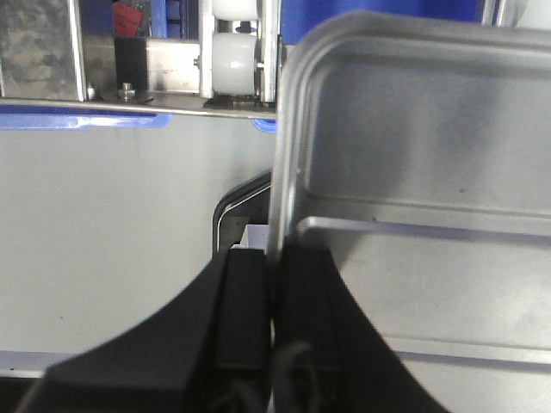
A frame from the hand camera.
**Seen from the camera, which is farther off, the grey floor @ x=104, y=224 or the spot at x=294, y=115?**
grey floor @ x=104, y=224

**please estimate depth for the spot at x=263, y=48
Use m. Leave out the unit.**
0.21

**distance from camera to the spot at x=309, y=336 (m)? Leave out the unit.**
0.08

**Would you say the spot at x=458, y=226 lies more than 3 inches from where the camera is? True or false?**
true

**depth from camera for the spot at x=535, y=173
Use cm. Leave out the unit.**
13

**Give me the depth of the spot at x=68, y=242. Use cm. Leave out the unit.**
94

